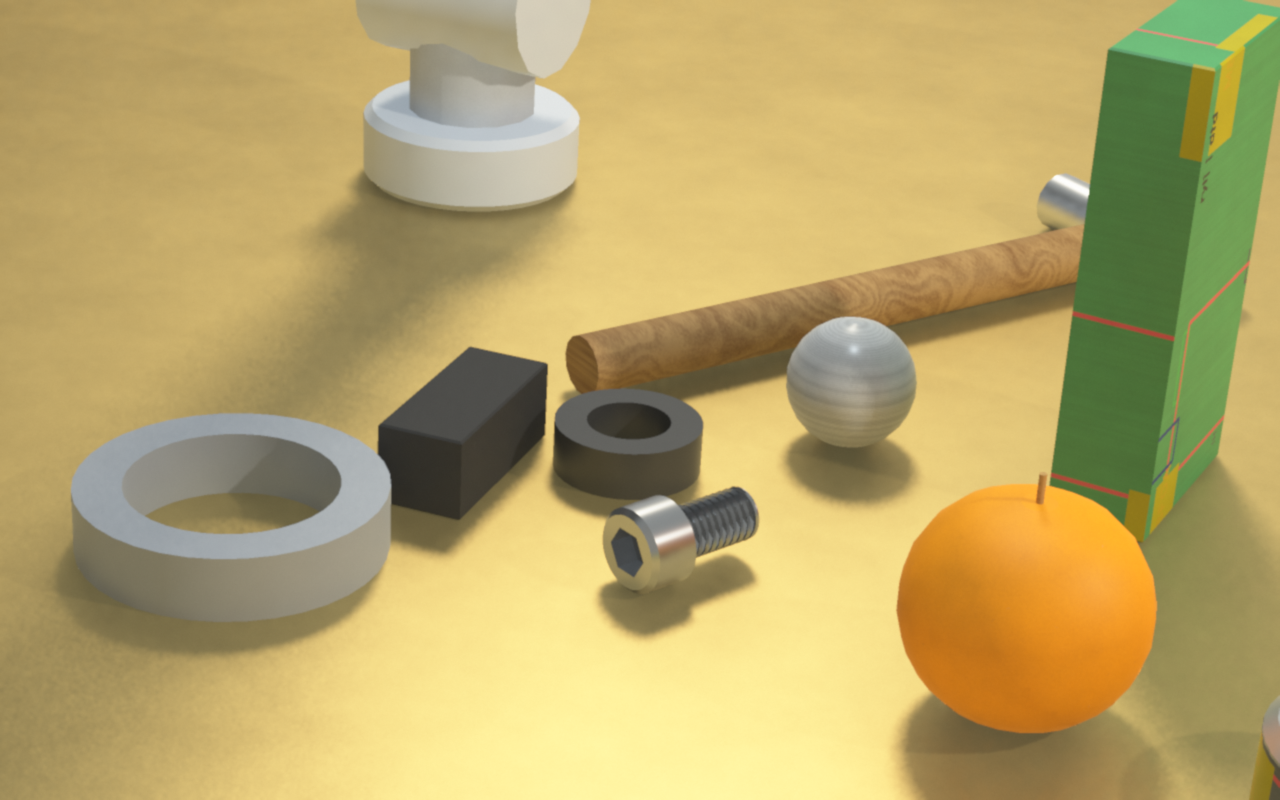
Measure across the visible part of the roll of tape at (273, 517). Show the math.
True size ≈ 10.8 cm
Edge pixels: (72, 517), (390, 517)
Size in the image = 390 − 72 = 318 px
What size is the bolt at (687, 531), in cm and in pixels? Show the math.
True size ≈ 5.8 cm
Edge pixels: (606, 559), (757, 508)
Size in the image = √((757 − 606)² + (559 − 508)²) = 159 px
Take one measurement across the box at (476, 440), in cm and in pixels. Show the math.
True size ≈ 4.5 cm
Edge pixels: (423, 386), (507, 472)
Size in the image = √((507 − 423)² + (472 − 386)²) = 120 px
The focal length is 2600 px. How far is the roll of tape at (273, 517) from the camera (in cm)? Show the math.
Distance from the camera = focal length × true size / size in the image = 2600 × 10.8 / 318 = 88.3 cm
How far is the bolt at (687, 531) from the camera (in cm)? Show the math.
Distance from the camera = focal length × true size / size in the image = 2600 × 5.8 / 159 = 94.8 cm
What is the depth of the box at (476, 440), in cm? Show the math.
Distance from the camera = focal length × true size / size in the image = 2600 × 4.5 / 120 = 97.5 cm
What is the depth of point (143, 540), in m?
0.868
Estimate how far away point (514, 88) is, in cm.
121.9
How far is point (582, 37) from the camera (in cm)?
146.8
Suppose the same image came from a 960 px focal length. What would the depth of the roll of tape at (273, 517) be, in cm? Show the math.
Distance from the camera = focal length × true size / size in the image = 960 × 10.8 / 318 = 32.6 cm
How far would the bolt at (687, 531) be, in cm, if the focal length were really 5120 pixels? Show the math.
Distance from the camera = focal length × true size / size in the image = 5120 × 5.8 / 159 = 186.8 cm
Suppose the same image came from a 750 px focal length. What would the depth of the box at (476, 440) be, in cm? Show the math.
Distance from the camera = focal length × true size / size in the image = 750 × 4.5 / 120 = 28.1 cm
